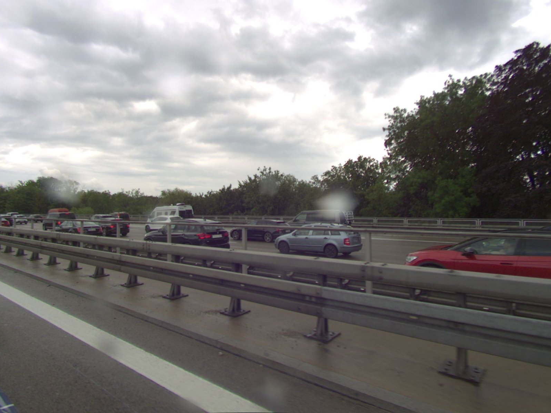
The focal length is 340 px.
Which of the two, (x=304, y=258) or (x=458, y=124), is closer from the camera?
(x=304, y=258)

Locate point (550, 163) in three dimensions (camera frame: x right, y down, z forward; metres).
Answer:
(21.37, -3.22, 28.38)

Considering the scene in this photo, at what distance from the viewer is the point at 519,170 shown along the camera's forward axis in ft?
100

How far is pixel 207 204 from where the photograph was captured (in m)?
61.8

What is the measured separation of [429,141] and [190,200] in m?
39.8

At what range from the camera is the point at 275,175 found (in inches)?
2004

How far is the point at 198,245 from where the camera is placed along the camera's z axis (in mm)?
13655

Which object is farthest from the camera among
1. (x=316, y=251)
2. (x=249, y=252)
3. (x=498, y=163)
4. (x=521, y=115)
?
(x=498, y=163)

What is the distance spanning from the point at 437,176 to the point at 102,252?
1343 inches

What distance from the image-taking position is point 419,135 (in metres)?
41.6

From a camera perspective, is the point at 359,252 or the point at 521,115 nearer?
the point at 359,252

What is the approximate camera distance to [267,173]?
2003 inches

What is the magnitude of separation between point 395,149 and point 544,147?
12.4m

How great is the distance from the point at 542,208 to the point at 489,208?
1058 cm

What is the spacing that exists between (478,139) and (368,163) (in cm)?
3586

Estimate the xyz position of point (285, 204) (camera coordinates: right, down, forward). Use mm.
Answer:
(1320, -199, 49493)

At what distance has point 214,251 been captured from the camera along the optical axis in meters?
13.6

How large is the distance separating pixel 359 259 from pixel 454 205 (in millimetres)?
22671

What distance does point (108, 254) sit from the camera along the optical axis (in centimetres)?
1276

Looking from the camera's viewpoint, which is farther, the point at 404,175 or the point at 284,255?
the point at 404,175

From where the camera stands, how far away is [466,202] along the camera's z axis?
3286 cm

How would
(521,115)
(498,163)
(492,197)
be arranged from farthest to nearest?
(492,197), (498,163), (521,115)

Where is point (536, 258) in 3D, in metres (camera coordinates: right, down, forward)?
(5.23, 1.02, 7.31)
